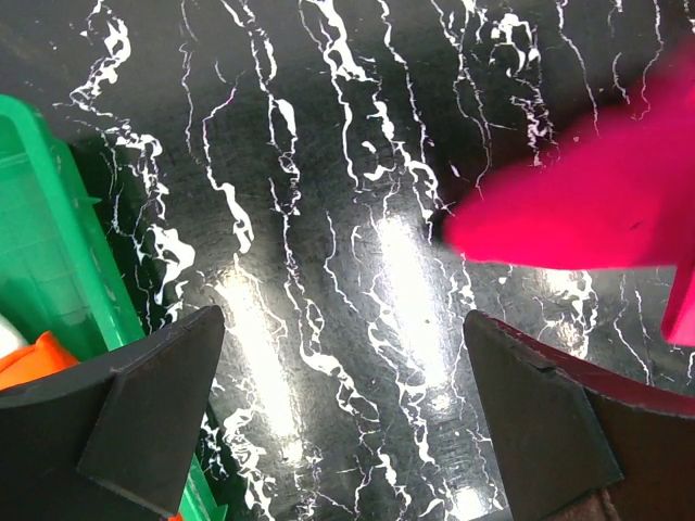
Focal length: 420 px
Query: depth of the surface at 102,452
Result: 7.7 centimeters, roughly.
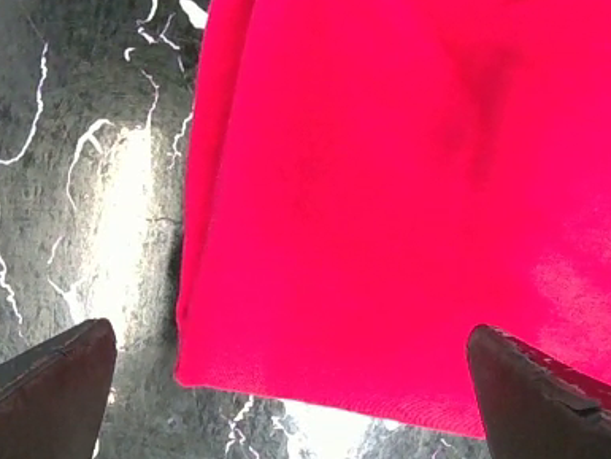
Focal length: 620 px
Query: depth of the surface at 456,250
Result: 16.7 centimeters, roughly.
